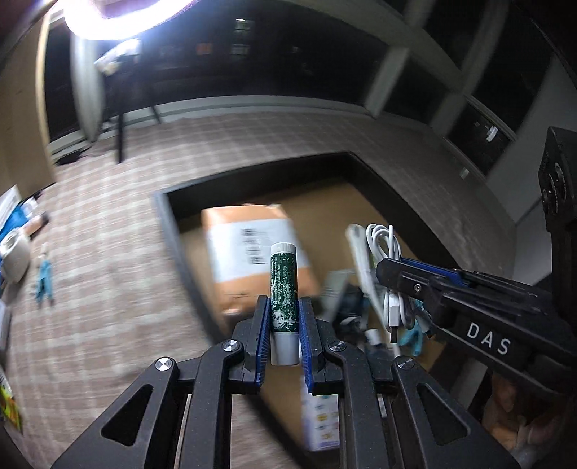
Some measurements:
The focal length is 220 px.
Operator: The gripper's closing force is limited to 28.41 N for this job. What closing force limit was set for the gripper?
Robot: 28.41 N
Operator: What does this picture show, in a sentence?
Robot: A black robot gripper holds a slim white tube with a dark green label above a black-rimmed bin of assorted items on a wooden table.
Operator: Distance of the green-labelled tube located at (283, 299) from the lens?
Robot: 11.3 cm.
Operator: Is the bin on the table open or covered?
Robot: Open
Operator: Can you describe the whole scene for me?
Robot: A black two-fingered gripper grips a white and green tube over a black-rimmed bin holding an orange and white package, a bundled white cable and other small items. The bin sits on a light wood-patterned tabletop, with a few more objects along the left edge. A bright ring-shaped light glows at the top left, near dark windows or panels.
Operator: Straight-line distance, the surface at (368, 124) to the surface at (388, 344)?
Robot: 69.2 cm.
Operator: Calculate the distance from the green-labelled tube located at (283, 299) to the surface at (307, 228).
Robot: 18.0 cm.
